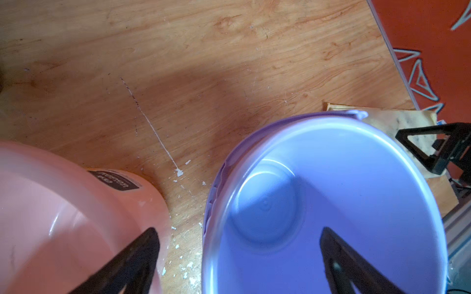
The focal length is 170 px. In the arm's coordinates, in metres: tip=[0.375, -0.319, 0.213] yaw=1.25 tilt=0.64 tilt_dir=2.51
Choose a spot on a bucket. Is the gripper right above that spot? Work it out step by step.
Bucket: pixel (82, 198)
Going straight down, the gripper lands at: (213, 190)
Gap right in the image ≈ -0.088 m
Gap up in the image ≈ 0.021 m, ignoring height (the point only appears below the landing spot because of the viewpoint)
Image right, in the arm's axes = (cos(yaw), sin(yaw)) = (cos(1.25), sin(1.25)) = (0.315, 0.949)
Image up, in the arm's axes = (-sin(yaw), cos(yaw)) = (-0.949, 0.315)
Move = gap right × image right + gap up × image up = -0.088 × (0.315, 0.949) + 0.021 × (-0.949, 0.315) = (-0.048, -0.077) m
New position = tip + move = (0.375, -0.319) + (-0.048, -0.077) = (0.327, -0.396) m
Length of the move = √((-0.048)² + (-0.077)²) = 0.091 m
Lined up (within 0.02 m)? 0.091 ≥ 0.02, so no
